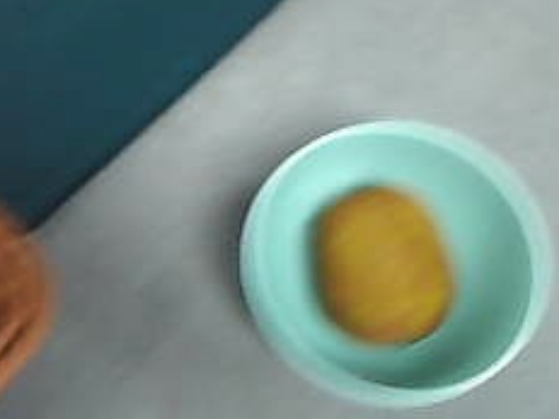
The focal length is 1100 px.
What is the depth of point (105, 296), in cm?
49.8
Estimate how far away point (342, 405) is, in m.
0.48
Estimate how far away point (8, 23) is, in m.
0.55
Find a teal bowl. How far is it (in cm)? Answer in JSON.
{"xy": [485, 211], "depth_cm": 47.7}
